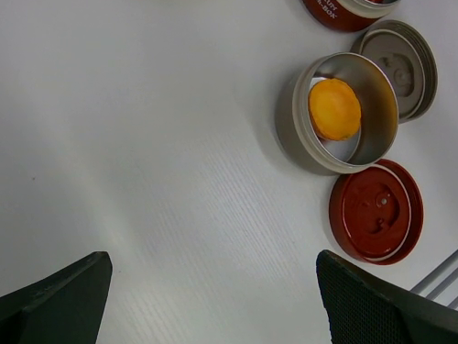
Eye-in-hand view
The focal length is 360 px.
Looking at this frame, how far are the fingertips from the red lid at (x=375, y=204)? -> 31.4 centimetres
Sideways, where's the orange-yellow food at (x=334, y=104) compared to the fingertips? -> right 12.3 centimetres
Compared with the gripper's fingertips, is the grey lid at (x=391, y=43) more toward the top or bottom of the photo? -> top
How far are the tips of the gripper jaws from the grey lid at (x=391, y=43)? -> 40.6 centimetres
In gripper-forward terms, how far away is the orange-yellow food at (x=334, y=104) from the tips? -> 23.3 centimetres
